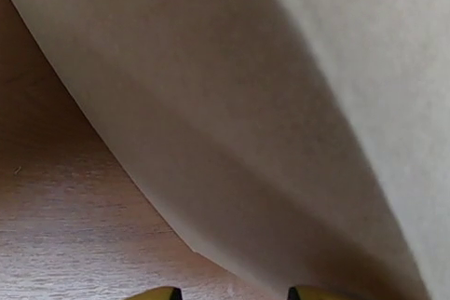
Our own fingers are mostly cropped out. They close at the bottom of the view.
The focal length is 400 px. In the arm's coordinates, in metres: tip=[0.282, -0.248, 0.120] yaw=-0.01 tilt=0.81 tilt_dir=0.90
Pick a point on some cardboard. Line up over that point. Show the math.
Cardboard: pixel (290, 53)
Where the gripper would land: (119, 224)
Error right in the image ≈ -0.023 m (measured parallel to the ground, though from here the point appears right of the landing spot)
Error up in the image ≈ 0.048 m
Image right, in the arm's axes = (cos(yaw), sin(yaw)) = (cos(-0.01), sin(-0.01)) = (1.000, -0.010)
Image up, in the arm's axes = (-sin(yaw), cos(yaw)) = (0.010, 1.000)
Move = error right × image right + error up × image up = -0.023 × (1.000, -0.010) + 0.048 × (0.010, 1.000) = (-0.023, 0.048) m
New position = tip + move = (0.282, -0.248) + (-0.023, 0.048) = (0.259, -0.200) m
Length of the move = √((-0.023)² + 0.048²) = 0.053 m
Lined up already (within 0.02 m)? 0.053 ≥ 0.02, so no
